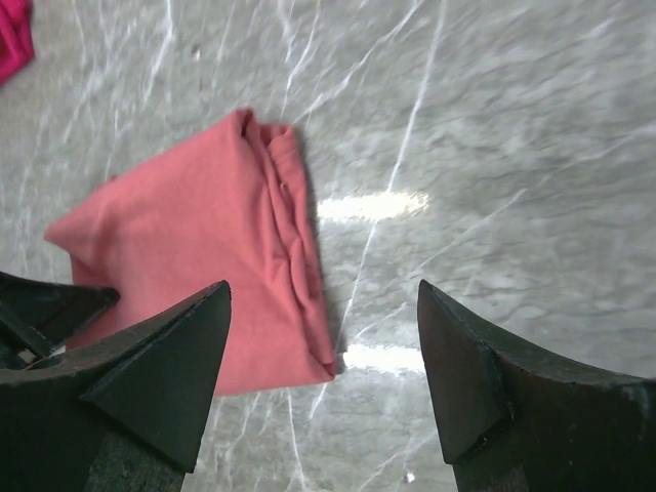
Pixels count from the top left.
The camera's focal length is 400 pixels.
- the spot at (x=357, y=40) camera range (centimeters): 29.4
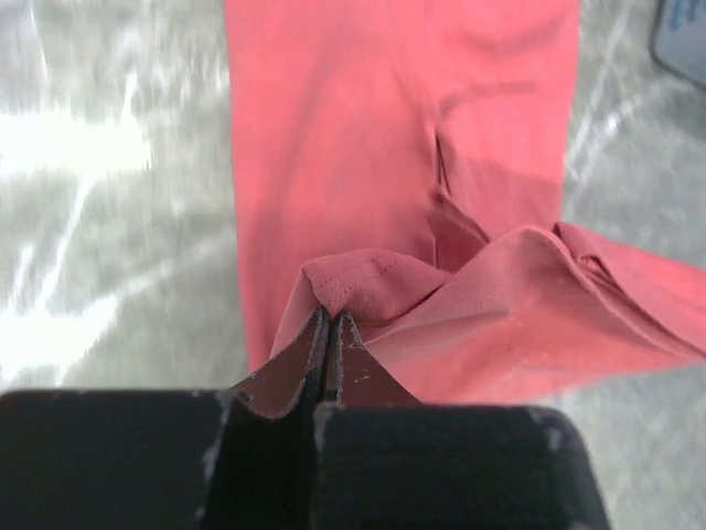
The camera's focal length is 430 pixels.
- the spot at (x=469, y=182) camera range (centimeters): 28.7
